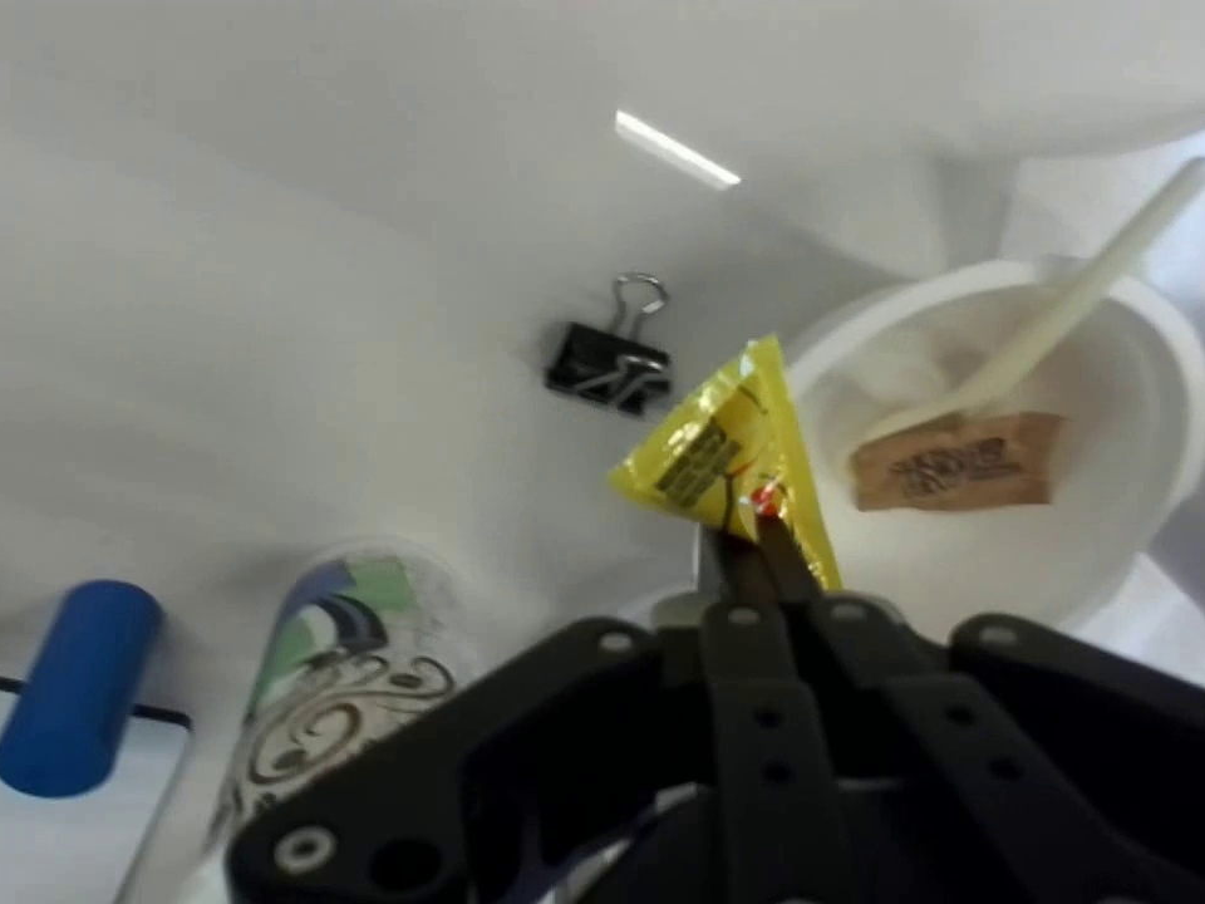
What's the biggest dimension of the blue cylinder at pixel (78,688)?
0.067 metres

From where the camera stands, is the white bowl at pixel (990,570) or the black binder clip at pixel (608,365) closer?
The black binder clip

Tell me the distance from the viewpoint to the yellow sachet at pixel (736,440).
0.156 metres

